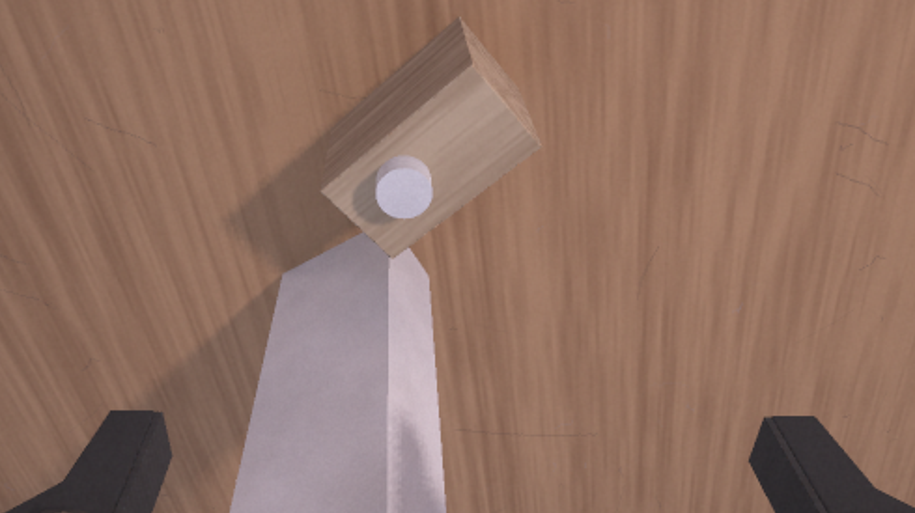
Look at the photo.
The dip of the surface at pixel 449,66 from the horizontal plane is 90 deg.
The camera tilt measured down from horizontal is 57 deg.
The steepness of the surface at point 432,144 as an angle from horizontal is 0 deg.
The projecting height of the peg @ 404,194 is 1 centimetre.
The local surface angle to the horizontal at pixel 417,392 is 90 deg.
